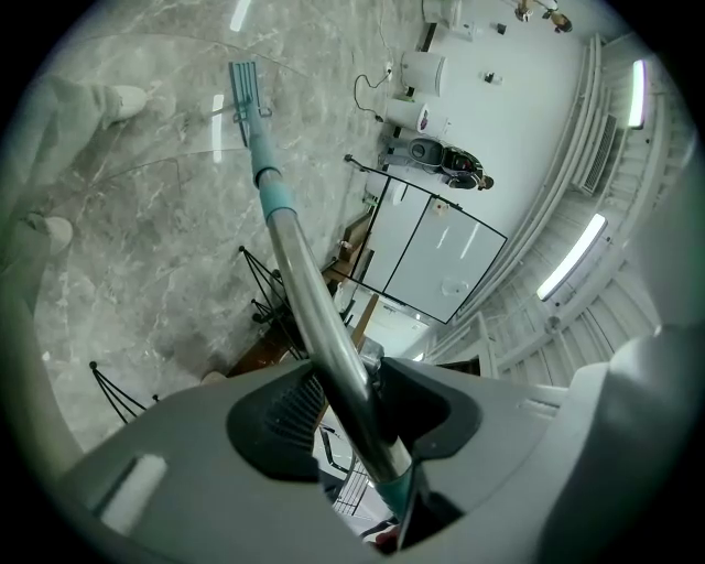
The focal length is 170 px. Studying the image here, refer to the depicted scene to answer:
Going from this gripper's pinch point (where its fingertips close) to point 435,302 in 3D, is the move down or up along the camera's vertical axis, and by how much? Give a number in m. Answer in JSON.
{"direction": "down", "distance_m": 0.205}

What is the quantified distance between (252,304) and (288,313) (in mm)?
397

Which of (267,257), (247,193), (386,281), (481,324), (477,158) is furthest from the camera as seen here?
(386,281)

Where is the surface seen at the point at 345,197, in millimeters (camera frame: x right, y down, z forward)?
(-71, -916, 1726)

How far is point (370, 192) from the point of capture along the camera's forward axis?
220.4cm

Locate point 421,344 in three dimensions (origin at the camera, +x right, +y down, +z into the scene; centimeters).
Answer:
(187.5, 172.8, 413.0)

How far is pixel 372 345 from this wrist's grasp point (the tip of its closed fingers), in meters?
2.84

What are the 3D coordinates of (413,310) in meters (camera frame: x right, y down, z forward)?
(1.443, 0.696, 3.712)

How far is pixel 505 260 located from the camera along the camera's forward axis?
2.19m

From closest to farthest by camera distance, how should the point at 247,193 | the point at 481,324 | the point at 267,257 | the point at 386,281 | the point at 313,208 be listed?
1. the point at 247,193
2. the point at 267,257
3. the point at 313,208
4. the point at 481,324
5. the point at 386,281

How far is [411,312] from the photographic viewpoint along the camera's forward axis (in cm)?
376.9

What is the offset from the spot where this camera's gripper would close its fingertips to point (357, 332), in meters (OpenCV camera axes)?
(0.011, 0.119, 0.426)

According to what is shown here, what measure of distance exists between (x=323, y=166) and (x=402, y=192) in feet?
5.03

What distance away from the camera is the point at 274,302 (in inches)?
52.91

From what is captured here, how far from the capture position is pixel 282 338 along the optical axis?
1.41 meters

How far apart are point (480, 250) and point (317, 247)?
1.67m

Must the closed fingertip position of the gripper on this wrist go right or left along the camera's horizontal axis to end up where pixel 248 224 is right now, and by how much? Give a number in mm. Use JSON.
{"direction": "left", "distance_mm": 540}

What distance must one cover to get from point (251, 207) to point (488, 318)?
341.0 cm

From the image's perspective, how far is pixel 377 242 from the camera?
10.639 feet

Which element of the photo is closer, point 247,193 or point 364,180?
point 247,193

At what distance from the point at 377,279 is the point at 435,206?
247.4 cm

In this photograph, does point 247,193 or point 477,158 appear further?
point 477,158

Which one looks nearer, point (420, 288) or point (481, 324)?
point (420, 288)

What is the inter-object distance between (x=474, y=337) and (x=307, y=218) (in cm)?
309.2

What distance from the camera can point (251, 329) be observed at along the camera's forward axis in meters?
1.18

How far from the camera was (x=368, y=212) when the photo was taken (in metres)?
2.87

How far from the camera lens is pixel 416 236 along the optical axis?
1.61 meters
